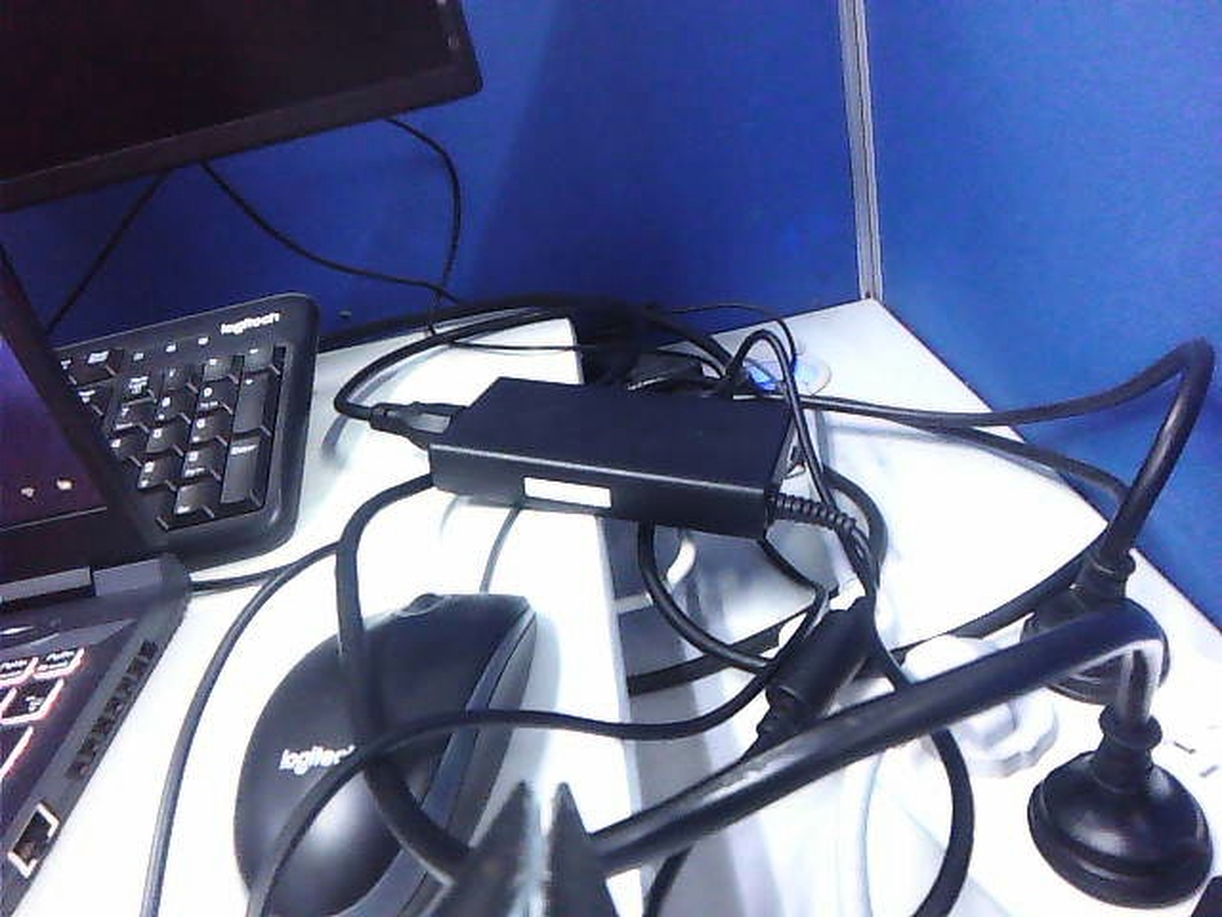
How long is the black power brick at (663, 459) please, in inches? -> 5.1
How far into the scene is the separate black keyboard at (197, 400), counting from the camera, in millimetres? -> 389
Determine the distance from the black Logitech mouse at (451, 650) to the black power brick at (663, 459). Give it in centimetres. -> 11.8
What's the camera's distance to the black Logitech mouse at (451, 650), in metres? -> 0.224
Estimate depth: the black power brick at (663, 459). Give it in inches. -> 12.3
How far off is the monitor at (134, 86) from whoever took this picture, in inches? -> 13.9
